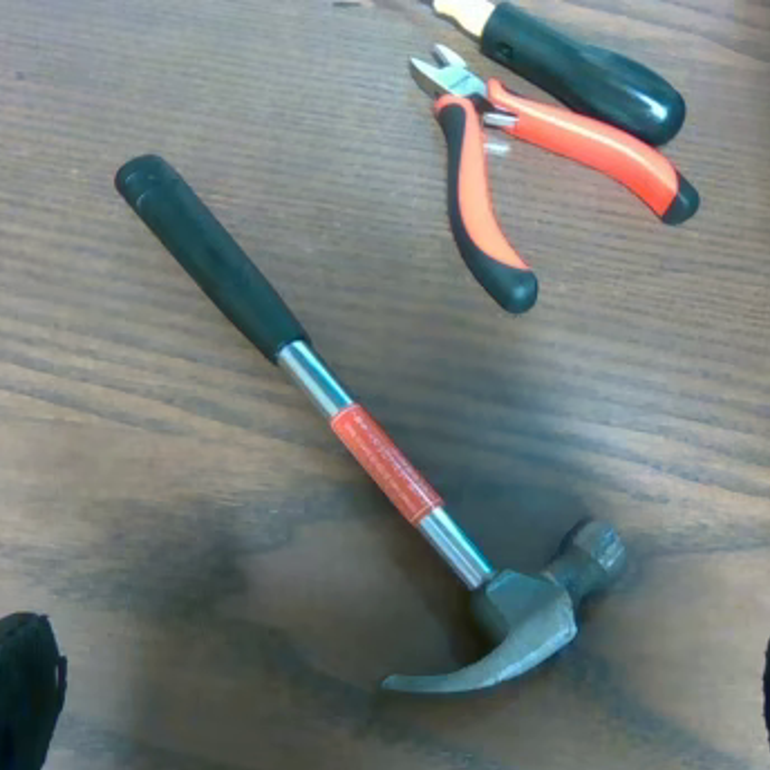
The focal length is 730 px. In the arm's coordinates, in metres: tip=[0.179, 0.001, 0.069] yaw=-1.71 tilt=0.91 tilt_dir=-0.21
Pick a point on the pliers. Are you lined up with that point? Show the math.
Pliers: at (480, 101)
Where the gripper would land if lowered straight down: (381, 702)
Error right in the image: about 0.028 m
Error up in the image: about 0.186 m
Image right, in the arm's axes = (cos(yaw), sin(yaw)) = (cos(-1.71), sin(-1.71)) = (-0.139, -0.990)
Image up, in the arm's axes = (-sin(yaw), cos(yaw)) = (0.990, -0.139)
Move = error right * image right + error up * image up = 0.028 * (-0.139, -0.990) + 0.186 * (0.990, -0.139) = (0.180, -0.054) m
New position = tip + move = (0.179, 0.001) + (0.180, -0.054) = (0.359, -0.053) m
Distance to move = sqrt(0.180^2 + (-0.054)^2) = 0.188 m
Lined up (within 0.02 m)? 0.188 >= 0.02, so no
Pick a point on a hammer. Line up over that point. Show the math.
Hammer: at (524, 605)
Where the gripper would land if lowered straight down: (381, 702)
Error right in the image: about 0.032 m
Error up in the image: about 0.020 m
Image right, in the arm's axes = (cos(yaw), sin(yaw)) = (cos(-1.71), sin(-1.71)) = (-0.139, -0.990)
Image up, in the arm's axes = (-sin(yaw), cos(yaw)) = (0.990, -0.139)
Move = error right * image right + error up * image up = 0.032 * (-0.139, -0.990) + 0.020 * (0.990, -0.139) = (0.015, -0.034) m
New position = tip + move = (0.179, 0.001) + (0.015, -0.034) = (0.194, -0.033) m
Distance to move = sqrt(0.015^2 + (-0.034)^2) = 0.037 m
Lined up before moving (within 0.02 m)? 0.037 >= 0.02, so no
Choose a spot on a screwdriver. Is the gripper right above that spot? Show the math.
Screwdriver: at (594, 79)
Where the gripper would land if lowered straight down: (381, 702)
Error right in the image: about 0.066 m
Error up in the image: about 0.194 m
Image right, in the arm's axes = (cos(yaw), sin(yaw)) = (cos(-1.71), sin(-1.71)) = (-0.139, -0.990)
Image up, in the arm's axes = (-sin(yaw), cos(yaw)) = (0.990, -0.139)
Move = error right * image right + error up * image up = 0.066 * (-0.139, -0.990) + 0.194 * (0.990, -0.139) = (0.183, -0.092) m
New position = tip + move = (0.179, 0.001) + (0.183, -0.092) = (0.362, -0.091) m
Distance to move = sqrt(0.183^2 + (-0.092)^2) = 0.205 m
Lined up (within 0.02 m)? 0.205 >= 0.02, so no
